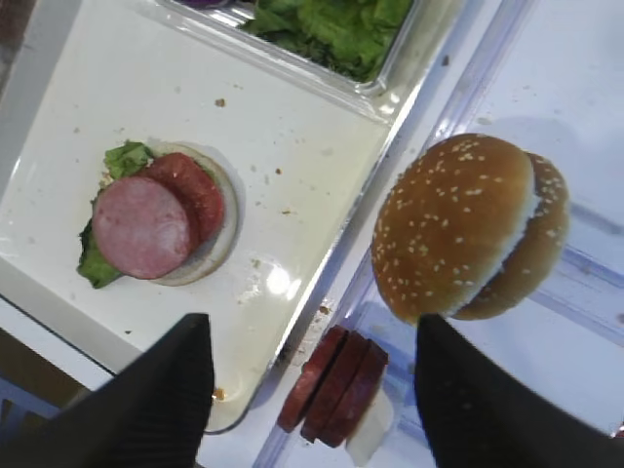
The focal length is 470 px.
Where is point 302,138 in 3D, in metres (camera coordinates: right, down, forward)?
(-0.007, -0.051, 0.300)

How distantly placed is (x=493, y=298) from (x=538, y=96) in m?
0.133

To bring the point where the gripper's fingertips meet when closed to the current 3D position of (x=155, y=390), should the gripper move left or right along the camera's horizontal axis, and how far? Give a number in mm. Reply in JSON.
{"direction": "left", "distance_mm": 28}

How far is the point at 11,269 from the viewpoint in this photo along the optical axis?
0.355 meters

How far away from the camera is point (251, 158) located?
12.18 inches

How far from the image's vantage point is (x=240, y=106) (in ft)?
1.016

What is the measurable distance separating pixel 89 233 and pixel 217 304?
0.100 meters

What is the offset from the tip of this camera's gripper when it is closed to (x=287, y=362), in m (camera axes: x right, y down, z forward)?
(-0.018, 0.061, 0.193)

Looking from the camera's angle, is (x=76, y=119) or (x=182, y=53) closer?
(x=182, y=53)

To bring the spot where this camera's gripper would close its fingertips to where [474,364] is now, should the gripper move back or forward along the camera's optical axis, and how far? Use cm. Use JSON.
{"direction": "back", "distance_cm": 2.8}

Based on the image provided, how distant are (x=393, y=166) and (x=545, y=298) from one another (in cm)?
11.5

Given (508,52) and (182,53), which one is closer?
(508,52)

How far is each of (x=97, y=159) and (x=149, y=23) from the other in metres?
0.100

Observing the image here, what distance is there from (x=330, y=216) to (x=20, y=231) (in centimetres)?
23.5

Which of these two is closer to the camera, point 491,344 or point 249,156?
point 491,344

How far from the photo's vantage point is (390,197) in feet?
0.756

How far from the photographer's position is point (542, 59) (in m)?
0.267

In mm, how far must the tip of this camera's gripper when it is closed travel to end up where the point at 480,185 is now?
101

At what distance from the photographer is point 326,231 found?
0.299 m

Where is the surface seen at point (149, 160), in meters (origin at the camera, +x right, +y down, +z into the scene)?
(-0.102, -0.036, 0.296)

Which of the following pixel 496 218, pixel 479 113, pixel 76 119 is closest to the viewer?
pixel 496 218

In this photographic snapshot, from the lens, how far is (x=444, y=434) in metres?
0.099

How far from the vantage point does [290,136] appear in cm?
30.2

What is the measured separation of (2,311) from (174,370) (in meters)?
0.345

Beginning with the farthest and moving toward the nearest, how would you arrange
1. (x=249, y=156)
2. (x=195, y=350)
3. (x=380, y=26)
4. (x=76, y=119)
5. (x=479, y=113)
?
(x=76, y=119) → (x=249, y=156) → (x=479, y=113) → (x=380, y=26) → (x=195, y=350)

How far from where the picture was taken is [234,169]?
1.024 ft

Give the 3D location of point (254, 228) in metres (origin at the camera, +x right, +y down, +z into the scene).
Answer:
(-0.039, 0.006, 0.311)
